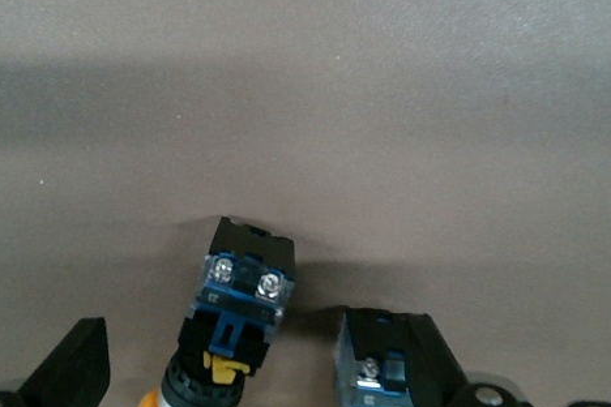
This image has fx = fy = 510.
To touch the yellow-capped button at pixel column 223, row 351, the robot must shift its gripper 1.0 cm left, 0.3 cm down and 1.0 cm back.
